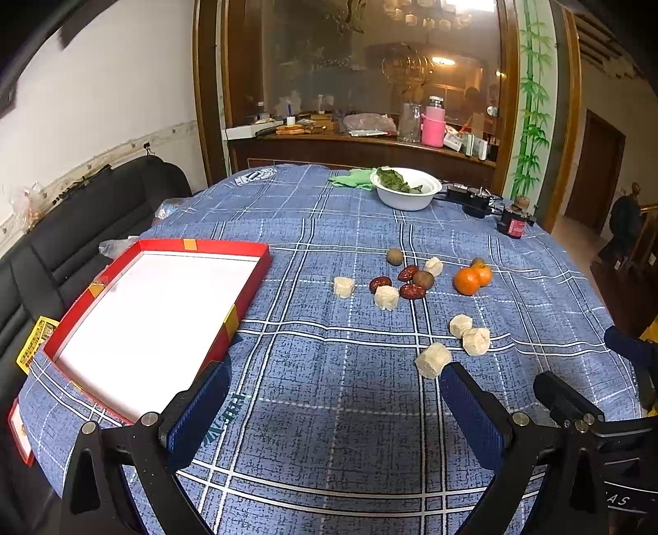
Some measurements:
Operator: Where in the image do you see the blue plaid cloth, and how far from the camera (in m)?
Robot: <329, 412>, 0.182 m
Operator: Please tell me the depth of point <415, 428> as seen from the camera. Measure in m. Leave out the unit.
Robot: 0.170
